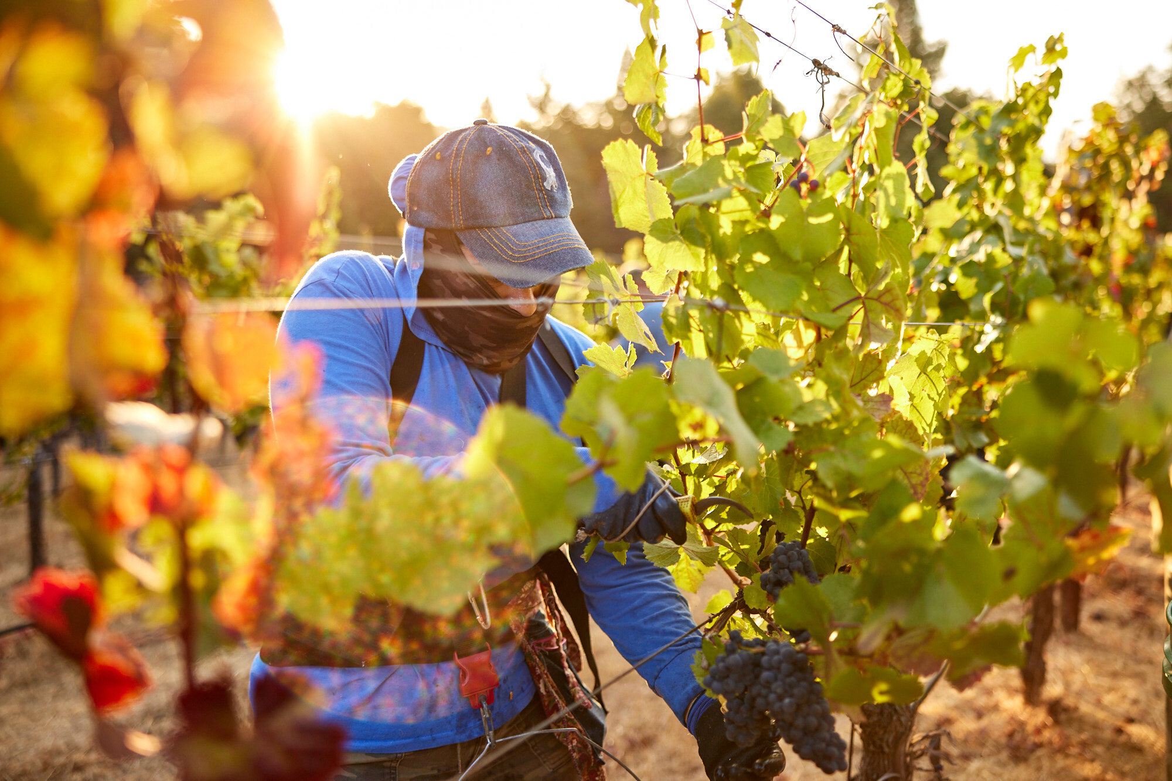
point (424, 263) z distance from camera:
116 centimeters
measured depth of the blue long-sleeve shirt near (438, 452):
110 centimeters
sensor-to-grape bunch near (774, 699) distance:
72 centimeters
lens-to-point (464, 417) distance:
116 centimeters
depth reading for point (412, 662):
107 centimeters
sensor-to-point (183, 607) distance:
46 centimeters
3D dist the grape bunch near (774, 699) to the blue long-sleeve shirt near (438, 452):
57 centimeters
